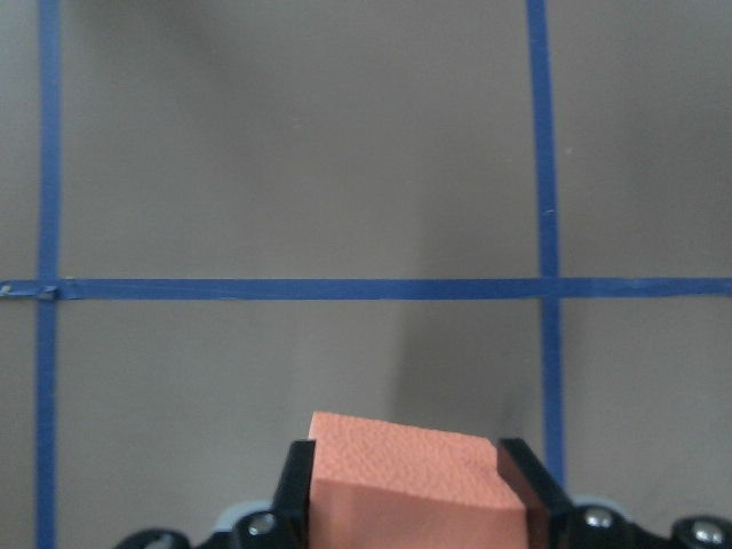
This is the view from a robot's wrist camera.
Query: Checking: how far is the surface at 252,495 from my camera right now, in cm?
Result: roughly 25.4 cm
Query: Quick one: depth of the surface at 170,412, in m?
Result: roughly 0.255 m
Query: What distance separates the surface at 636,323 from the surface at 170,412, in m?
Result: roughly 0.230 m
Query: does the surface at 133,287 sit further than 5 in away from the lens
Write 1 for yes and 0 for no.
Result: 1
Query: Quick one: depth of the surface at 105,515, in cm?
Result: roughly 25.2 cm
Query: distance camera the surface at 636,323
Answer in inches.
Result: roughly 10.2 in
